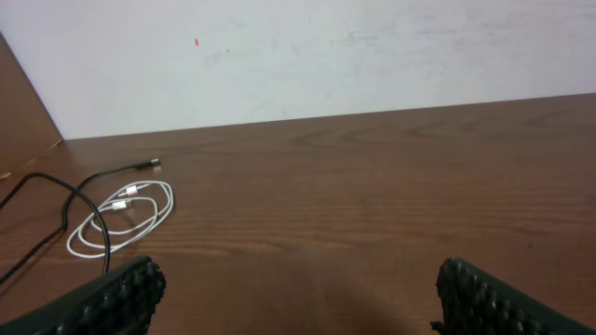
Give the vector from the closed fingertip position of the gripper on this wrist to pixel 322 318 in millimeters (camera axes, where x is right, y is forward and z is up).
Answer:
(20, 158, -93)

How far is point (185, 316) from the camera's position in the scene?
0.876 feet

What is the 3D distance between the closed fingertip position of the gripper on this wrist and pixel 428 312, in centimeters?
20.5

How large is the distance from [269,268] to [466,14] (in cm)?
52.4

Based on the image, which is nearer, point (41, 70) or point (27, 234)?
point (27, 234)

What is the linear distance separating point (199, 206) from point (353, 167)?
22.0cm

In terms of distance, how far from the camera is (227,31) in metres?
0.530

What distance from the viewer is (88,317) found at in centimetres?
6.8

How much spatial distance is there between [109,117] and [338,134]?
47.2 cm

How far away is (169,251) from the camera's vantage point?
0.337m

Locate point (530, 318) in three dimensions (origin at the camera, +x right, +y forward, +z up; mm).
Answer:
(48, 62, -31)

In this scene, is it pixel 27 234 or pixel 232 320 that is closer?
pixel 232 320

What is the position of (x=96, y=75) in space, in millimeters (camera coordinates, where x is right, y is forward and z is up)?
(-391, 574, 177)

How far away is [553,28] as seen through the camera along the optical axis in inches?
20.54

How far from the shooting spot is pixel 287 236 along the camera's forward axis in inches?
13.32

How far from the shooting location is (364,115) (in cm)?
59.2

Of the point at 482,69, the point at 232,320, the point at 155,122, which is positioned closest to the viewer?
the point at 232,320

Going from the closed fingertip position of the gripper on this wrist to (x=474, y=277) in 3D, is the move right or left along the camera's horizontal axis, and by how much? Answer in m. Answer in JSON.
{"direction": "right", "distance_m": 0.048}

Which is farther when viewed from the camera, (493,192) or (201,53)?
(201,53)

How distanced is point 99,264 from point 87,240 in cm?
5.5

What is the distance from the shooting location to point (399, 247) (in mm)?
307

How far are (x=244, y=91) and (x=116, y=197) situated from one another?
0.291 metres

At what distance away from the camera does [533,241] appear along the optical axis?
29.6cm

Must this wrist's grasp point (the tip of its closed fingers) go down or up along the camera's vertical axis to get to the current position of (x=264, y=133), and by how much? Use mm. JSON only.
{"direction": "up", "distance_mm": 98}

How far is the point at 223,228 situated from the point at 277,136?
0.241 meters

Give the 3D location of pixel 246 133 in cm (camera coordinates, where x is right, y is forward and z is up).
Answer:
(-10.3, 57.8, 6.6)

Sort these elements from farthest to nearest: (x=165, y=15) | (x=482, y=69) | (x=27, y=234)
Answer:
(x=482, y=69)
(x=165, y=15)
(x=27, y=234)
